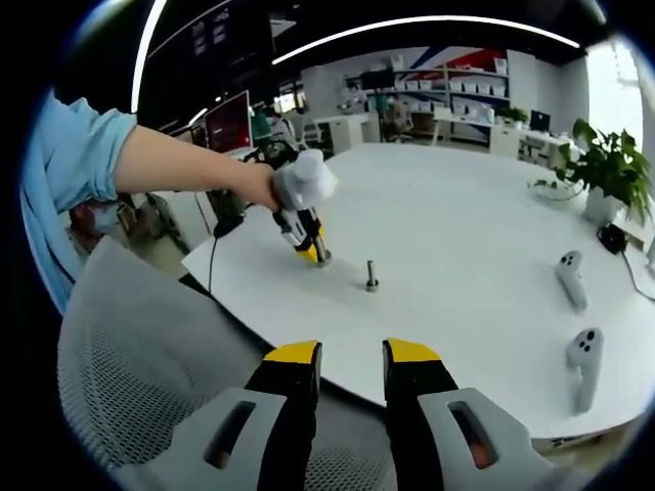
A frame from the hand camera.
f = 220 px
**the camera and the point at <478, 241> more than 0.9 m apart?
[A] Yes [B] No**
[B]

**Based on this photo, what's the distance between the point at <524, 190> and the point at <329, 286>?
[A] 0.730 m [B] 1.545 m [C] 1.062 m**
[A]

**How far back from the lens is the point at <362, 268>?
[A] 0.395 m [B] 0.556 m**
[A]

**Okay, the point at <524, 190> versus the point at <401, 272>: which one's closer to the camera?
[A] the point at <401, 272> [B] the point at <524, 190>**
[A]

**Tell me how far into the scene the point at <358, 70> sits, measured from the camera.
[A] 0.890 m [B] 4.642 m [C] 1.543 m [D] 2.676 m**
[B]

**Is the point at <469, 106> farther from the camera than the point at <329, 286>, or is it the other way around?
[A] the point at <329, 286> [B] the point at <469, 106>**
[B]

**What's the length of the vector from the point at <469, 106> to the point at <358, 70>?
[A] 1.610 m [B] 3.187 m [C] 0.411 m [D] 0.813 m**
[B]

